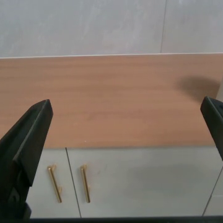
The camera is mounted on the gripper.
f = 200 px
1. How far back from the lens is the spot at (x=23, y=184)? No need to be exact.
9 centimeters or so.
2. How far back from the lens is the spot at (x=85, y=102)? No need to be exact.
60 centimeters or so.
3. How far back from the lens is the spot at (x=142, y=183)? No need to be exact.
56 centimeters or so.
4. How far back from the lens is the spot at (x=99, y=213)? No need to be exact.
66 centimeters or so.
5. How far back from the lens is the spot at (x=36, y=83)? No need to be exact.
71 centimeters or so.
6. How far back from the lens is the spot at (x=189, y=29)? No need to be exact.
90 centimeters or so.
